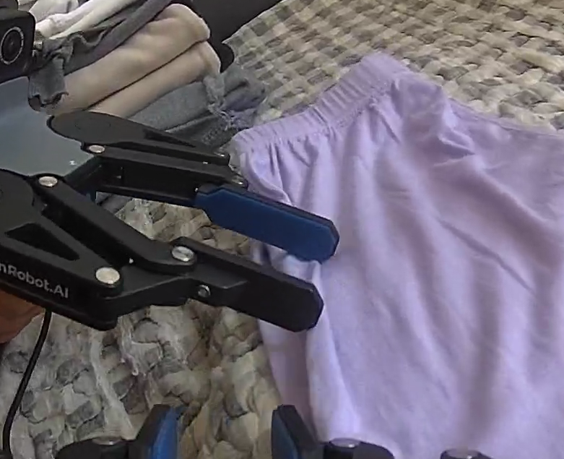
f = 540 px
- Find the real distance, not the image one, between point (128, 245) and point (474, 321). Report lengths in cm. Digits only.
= 12.0
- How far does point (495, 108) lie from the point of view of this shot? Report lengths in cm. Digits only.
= 27.6
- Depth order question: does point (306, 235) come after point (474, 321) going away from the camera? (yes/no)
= Yes.
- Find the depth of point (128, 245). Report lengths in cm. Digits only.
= 18.4
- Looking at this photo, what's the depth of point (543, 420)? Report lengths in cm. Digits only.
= 12.9
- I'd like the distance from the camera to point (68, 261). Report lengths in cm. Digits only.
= 16.5
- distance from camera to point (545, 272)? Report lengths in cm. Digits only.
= 16.2
